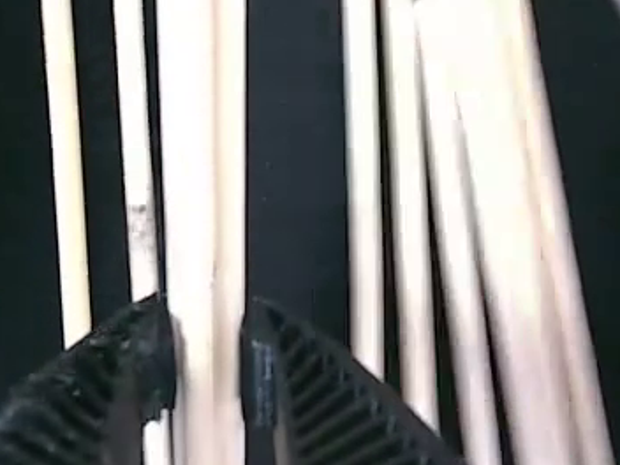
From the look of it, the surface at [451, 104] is seventeen centimetres from the camera.
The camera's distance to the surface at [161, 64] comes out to fifteen centimetres.
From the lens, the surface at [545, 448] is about nineteen centimetres away.
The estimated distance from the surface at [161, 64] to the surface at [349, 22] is four centimetres.
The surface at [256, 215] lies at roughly seventeen centimetres from the camera.
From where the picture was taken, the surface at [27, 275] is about seventeen centimetres away.
